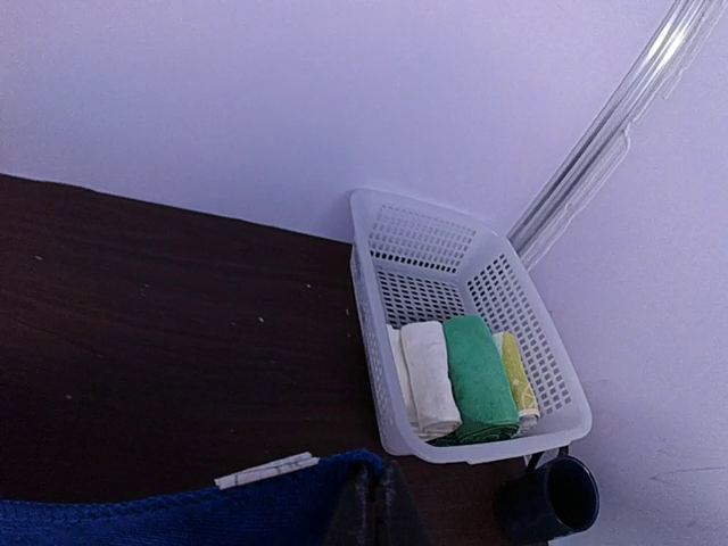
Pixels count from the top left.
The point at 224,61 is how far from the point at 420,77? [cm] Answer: 22.5 cm
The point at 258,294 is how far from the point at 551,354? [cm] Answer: 37.0 cm
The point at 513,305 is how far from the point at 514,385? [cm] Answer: 13.6 cm
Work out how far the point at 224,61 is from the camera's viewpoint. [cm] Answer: 36.3 cm
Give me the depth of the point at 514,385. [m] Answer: 0.418 m
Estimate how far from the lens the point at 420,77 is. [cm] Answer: 41.3 cm
